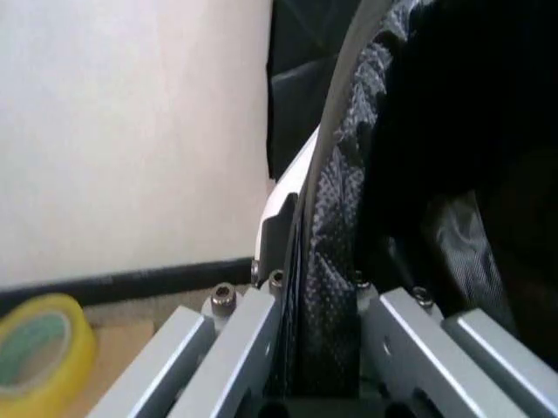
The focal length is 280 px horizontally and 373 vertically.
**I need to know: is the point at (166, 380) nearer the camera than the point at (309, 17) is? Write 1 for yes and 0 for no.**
1

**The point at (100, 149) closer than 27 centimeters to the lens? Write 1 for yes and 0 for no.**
0

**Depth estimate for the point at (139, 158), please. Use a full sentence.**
Relative to the camera, the point at (139, 158) sits at a depth of 39.7 centimeters.

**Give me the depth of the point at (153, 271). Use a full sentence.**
The camera is separated from the point at (153, 271) by 50.0 centimeters.

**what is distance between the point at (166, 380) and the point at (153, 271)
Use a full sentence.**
The point at (166, 380) and the point at (153, 271) sit about 48.0 centimeters from each other.

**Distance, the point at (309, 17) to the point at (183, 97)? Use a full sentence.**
The real-world distance between the point at (309, 17) and the point at (183, 97) is approximately 17.7 centimeters.

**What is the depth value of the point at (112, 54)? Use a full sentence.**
Along the camera's viewing axis, the point at (112, 54) is 33.1 centimeters out.

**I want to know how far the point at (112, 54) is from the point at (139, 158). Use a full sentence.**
The straight-line distance between the point at (112, 54) and the point at (139, 158) is 10.7 centimeters.

